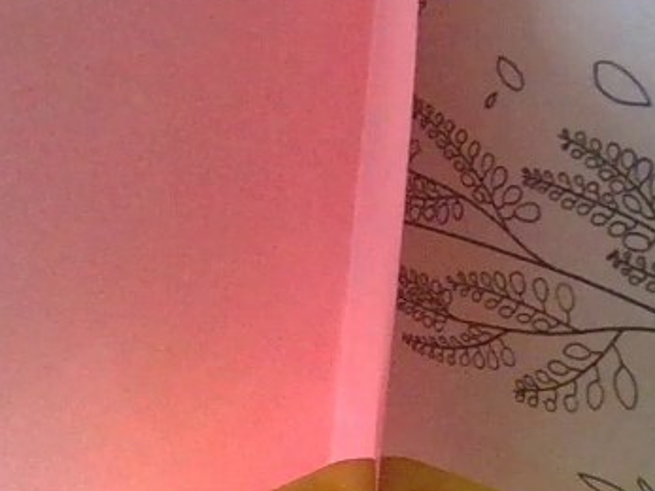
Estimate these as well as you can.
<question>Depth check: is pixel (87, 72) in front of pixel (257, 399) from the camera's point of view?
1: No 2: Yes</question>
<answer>2</answer>
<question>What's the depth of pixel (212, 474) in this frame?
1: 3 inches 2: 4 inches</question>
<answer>2</answer>
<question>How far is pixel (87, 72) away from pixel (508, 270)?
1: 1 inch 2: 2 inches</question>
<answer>2</answer>
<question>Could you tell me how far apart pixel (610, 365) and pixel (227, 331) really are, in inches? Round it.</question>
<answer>2 inches</answer>
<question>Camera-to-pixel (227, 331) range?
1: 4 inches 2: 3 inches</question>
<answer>1</answer>
